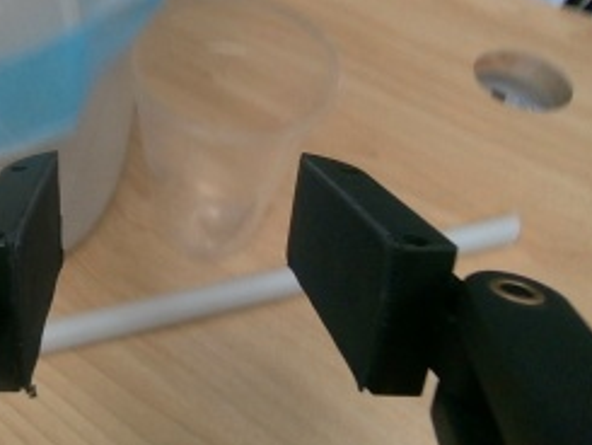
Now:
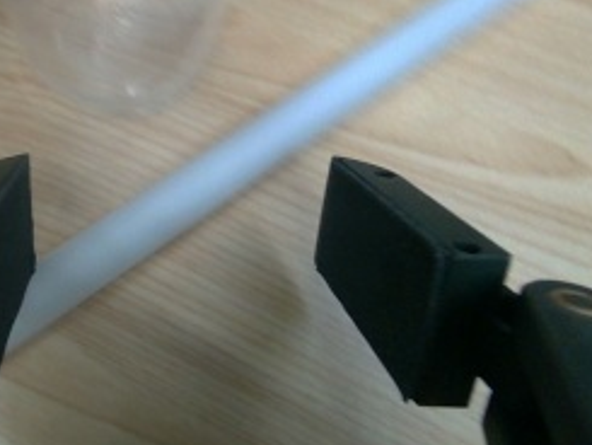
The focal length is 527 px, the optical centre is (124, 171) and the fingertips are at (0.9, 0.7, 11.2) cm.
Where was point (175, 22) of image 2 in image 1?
[238, 211]
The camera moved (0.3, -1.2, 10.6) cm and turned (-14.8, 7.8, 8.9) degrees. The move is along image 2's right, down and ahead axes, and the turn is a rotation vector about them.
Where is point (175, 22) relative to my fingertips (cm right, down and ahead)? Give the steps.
Same point in image 1: (238, 211)
Lens distortion: small
With the camera's turn undone = (238, 211) rotated by (14.8, -7.8, -8.9) degrees = (160, 62)
Parallax in y = 62 - 22 = 40 px
Pixels from centre = 62 - 171 = -109 px
Depth = (focal length * move down - pixels from centre * move ahead) / parallax = (527 * (-1.2) - (-109) * 10.6) / 40 = (-632.4 - (-1155.4)) / 40 = 523 / 40 = 13.1 cm
Right of the camera = (x - centre x) * depth / focal length = (175 - 124) * 13.1 / 527 = 1.3 cm
Down from the camera = (y - centre y) * depth / focal length = (22 - 171) * 13.1 / 527 = -3.7 cm
From the fingertips = (right, down, depth) - fingertips = (1.3, -3.7, 13.1) - (0.9, 0.7, 11.2) = (0.4, -4.4, 1.9) cm
Between the fingers? no
